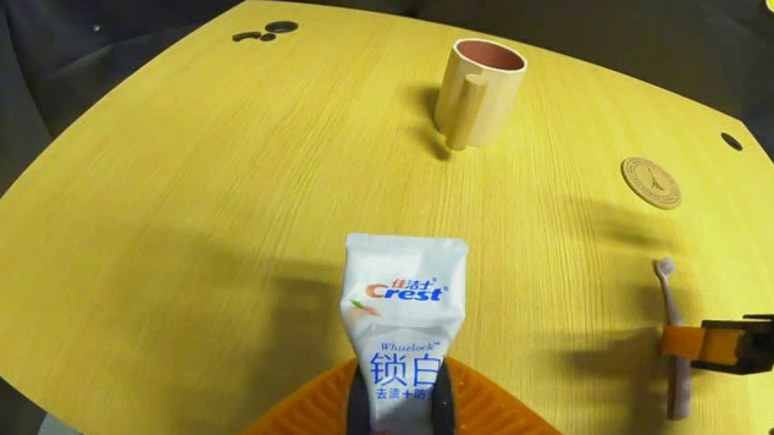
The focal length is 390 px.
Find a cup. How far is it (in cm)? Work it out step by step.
Pixel: (486, 54)
Edge pixels: (442, 84), (510, 110)
Span in the image = sqrt((510 - 442)^2 + (110 - 84)^2) = 73 px
Physical span: about 7.4 cm
Depth = focal length * physical span / span in the image = 390 * 7.4 / 73 = 39.5 cm
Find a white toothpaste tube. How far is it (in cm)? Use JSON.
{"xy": [404, 274], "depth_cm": 14.2}
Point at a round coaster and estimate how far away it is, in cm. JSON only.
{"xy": [648, 180], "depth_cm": 41.3}
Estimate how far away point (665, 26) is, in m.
0.491
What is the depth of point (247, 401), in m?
0.194
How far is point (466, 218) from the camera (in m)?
0.330
